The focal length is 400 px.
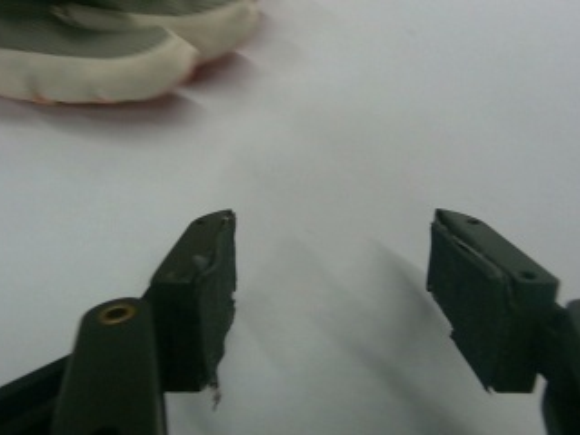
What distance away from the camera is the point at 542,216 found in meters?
0.097

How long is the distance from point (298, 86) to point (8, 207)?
81mm

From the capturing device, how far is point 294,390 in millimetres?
77

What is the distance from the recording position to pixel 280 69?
11.8 centimetres

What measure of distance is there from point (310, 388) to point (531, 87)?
10.9cm

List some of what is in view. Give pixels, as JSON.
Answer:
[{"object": "pale underside", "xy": [82, 40]}]

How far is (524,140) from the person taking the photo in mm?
108

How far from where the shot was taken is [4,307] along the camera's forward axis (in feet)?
0.275

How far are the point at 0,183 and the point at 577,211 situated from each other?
0.472 feet

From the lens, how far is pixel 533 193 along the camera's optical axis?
0.328ft

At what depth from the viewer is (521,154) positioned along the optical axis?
0.106 meters

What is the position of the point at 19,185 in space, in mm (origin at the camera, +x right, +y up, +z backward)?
(-66, 8, -97)

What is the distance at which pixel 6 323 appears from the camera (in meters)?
0.082

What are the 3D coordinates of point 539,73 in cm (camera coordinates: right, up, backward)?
(7.8, 4.5, -12.0)
